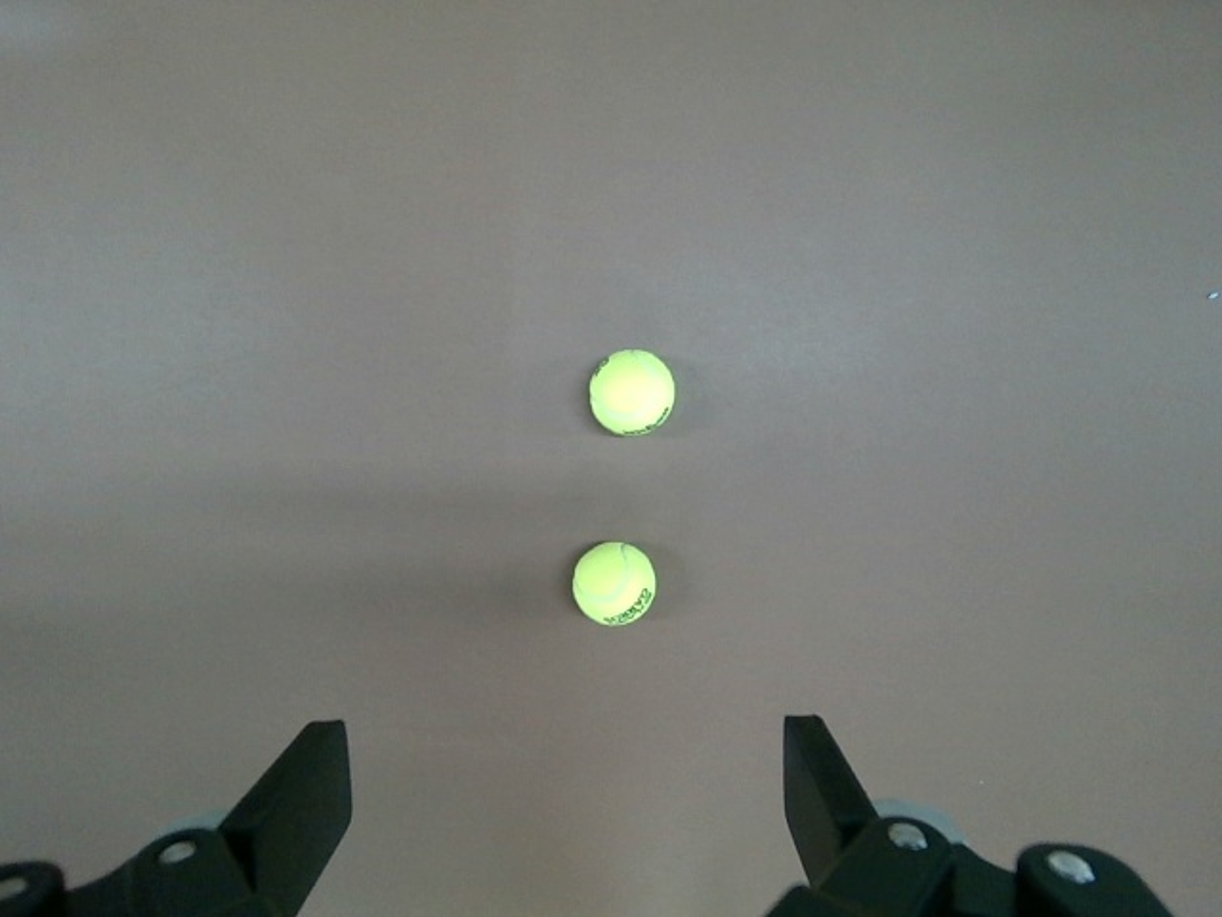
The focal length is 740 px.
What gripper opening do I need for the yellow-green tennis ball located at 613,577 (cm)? 6.5 cm
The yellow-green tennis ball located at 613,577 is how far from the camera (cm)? 57.3 cm
